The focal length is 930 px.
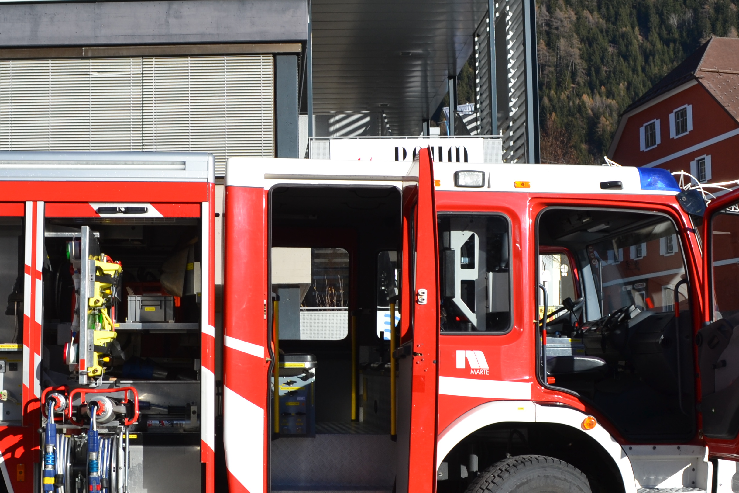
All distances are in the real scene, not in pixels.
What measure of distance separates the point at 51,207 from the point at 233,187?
3.67 ft

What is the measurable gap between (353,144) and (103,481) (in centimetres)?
914

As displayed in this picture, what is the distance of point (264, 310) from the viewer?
5549mm

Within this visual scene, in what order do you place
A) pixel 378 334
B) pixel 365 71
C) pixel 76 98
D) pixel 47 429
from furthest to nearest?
pixel 365 71
pixel 76 98
pixel 378 334
pixel 47 429

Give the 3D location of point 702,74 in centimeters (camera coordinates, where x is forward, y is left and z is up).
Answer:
(5051, -1669, 859)

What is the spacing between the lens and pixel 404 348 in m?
5.57

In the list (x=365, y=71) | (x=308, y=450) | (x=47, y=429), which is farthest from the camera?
(x=365, y=71)

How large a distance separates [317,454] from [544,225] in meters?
2.13

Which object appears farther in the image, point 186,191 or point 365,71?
point 365,71

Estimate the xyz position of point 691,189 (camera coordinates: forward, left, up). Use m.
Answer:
(6.22, -2.00, 0.35)

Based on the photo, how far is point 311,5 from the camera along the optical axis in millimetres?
15621

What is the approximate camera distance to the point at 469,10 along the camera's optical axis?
1695 centimetres

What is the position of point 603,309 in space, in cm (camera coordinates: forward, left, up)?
(654, -156, -44)

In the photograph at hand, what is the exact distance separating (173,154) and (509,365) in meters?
2.43

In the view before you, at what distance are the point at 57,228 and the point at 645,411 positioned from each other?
389 centimetres

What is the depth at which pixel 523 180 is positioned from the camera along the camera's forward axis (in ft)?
19.7

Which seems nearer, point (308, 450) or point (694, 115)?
point (308, 450)

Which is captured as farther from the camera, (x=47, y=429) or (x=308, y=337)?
(x=308, y=337)

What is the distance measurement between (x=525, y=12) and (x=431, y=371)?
10109 millimetres

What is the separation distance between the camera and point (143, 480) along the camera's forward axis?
560 cm

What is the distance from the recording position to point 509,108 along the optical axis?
1575 cm

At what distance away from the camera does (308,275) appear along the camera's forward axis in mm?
7662

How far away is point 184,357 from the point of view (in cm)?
577
